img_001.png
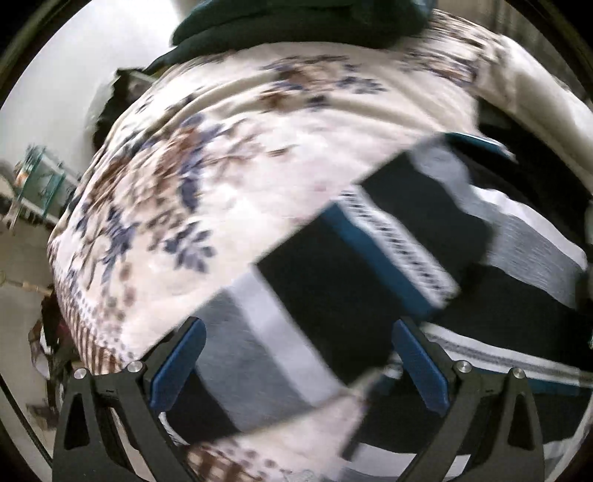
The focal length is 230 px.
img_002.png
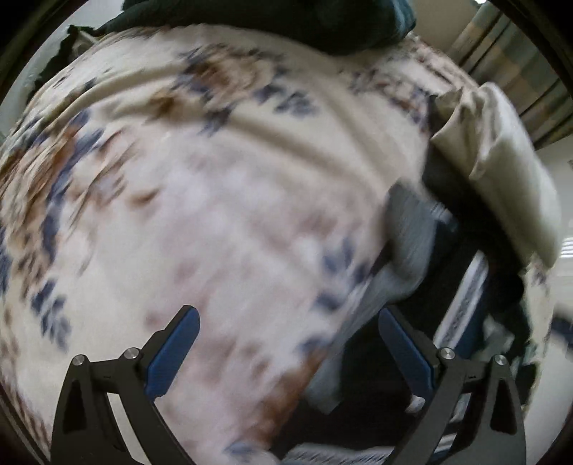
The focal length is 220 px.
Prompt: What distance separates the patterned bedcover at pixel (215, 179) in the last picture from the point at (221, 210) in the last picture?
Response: My estimate is 3.1 centimeters.

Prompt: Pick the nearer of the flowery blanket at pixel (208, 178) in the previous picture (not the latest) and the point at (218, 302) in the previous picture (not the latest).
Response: It's the point at (218, 302) in the previous picture (not the latest).

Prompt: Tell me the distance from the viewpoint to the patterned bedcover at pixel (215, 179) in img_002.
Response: It's about 18.3 centimeters away.

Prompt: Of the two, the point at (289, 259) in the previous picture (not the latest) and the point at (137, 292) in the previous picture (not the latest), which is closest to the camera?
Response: The nearer one is the point at (289, 259) in the previous picture (not the latest).

